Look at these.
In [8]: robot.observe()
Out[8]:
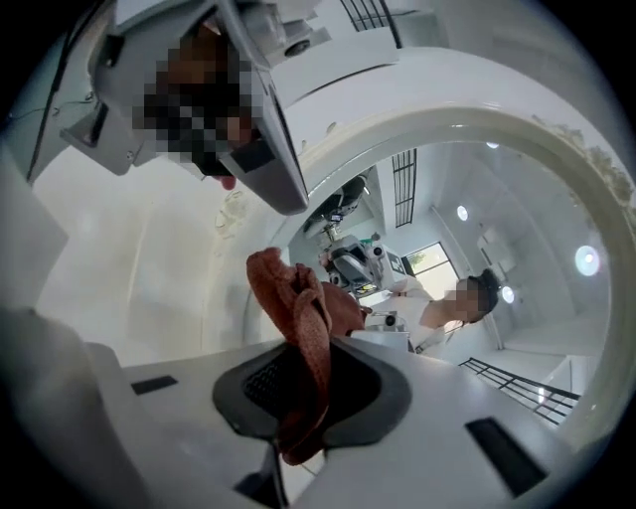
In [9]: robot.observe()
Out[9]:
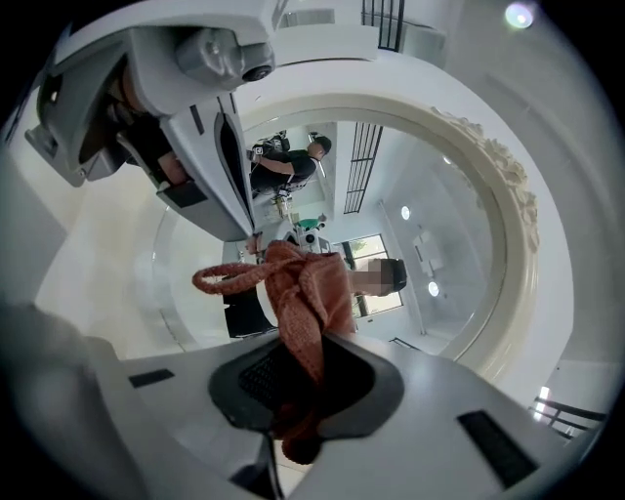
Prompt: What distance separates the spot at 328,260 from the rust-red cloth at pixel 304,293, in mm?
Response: 33 millimeters

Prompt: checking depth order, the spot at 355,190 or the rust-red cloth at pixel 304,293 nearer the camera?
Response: the rust-red cloth at pixel 304,293

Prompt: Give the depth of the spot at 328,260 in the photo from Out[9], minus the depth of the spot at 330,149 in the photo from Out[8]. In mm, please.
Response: -71 millimeters

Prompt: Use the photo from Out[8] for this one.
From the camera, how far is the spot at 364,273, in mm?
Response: 262 millimeters

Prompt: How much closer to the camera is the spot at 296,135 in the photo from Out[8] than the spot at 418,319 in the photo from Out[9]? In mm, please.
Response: 4656 millimeters

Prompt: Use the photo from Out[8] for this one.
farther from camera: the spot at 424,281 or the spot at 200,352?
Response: the spot at 424,281

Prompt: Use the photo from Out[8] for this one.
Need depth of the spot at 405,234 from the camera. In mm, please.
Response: 5586 millimeters

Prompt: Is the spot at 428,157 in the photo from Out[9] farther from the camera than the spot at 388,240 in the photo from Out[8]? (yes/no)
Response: no

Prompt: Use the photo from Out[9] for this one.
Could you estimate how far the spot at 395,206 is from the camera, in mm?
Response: 5630 millimeters

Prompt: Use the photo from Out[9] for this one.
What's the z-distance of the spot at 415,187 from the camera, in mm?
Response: 4199 millimeters

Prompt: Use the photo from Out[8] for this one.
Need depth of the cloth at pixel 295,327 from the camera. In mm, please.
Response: 84 millimeters

